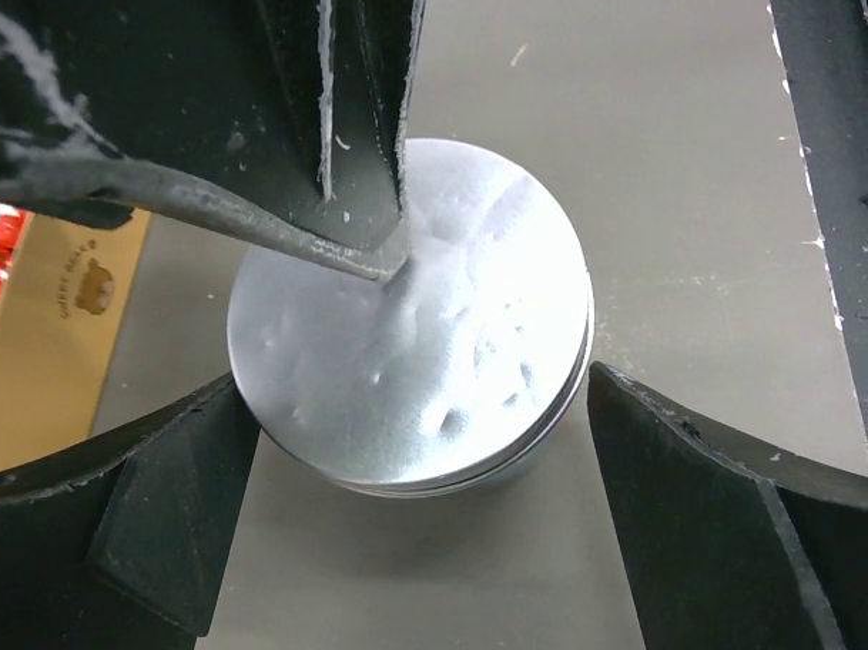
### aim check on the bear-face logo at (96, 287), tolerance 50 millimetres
Nope

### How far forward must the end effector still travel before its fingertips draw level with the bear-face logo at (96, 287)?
55 millimetres in the pointing direction.

